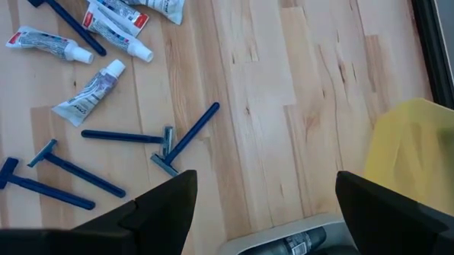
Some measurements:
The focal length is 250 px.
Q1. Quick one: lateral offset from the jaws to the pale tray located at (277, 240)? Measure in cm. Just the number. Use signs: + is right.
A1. 3.0

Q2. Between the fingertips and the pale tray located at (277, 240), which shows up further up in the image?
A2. the fingertips

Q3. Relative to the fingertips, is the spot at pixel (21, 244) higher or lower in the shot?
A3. lower

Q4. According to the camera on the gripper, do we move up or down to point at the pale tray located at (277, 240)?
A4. down

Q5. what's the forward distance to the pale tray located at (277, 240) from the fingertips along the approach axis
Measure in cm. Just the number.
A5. 14.6

